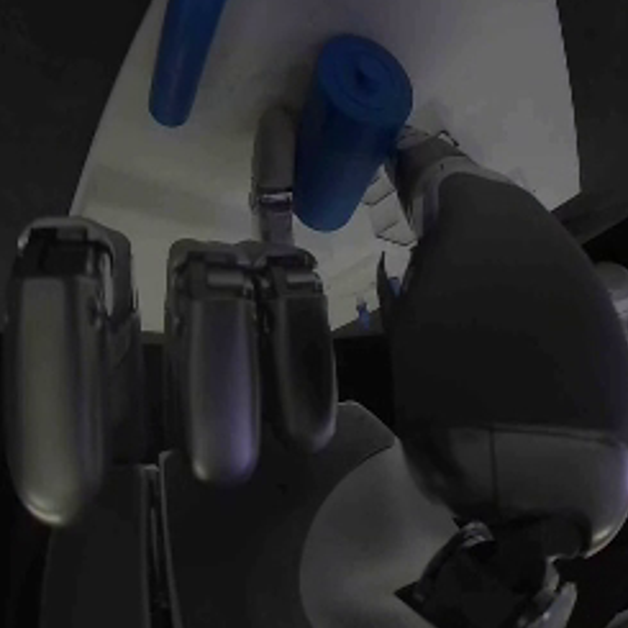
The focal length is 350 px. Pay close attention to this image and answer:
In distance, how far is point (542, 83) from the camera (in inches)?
5.33

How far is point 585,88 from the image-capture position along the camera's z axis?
0.474ft

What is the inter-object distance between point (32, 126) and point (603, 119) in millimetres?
338

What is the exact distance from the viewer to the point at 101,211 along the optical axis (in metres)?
0.147

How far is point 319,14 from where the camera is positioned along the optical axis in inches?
3.43

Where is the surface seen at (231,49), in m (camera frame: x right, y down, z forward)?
(-0.027, -0.065, 0.092)

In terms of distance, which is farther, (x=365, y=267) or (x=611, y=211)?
(x=611, y=211)

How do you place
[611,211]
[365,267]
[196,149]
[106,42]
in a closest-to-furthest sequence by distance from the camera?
[106,42], [196,149], [365,267], [611,211]

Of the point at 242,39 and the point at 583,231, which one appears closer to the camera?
the point at 242,39

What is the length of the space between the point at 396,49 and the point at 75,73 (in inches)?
4.44

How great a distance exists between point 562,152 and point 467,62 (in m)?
0.156

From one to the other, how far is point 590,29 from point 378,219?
0.466 feet

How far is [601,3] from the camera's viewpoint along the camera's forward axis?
0.093 metres

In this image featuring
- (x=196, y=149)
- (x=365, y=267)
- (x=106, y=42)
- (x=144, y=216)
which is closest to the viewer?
(x=106, y=42)

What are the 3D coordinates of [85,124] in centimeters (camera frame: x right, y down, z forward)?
(-8.6, -5.1, 10.3)

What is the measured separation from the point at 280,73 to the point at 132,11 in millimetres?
52

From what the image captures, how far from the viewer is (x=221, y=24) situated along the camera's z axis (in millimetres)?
83

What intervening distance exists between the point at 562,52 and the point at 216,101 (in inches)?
6.38

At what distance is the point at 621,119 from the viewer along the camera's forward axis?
0.608ft

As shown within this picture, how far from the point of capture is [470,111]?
145mm

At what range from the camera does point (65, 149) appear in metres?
0.110

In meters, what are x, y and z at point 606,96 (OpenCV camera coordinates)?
(0.194, -0.103, 0.155)
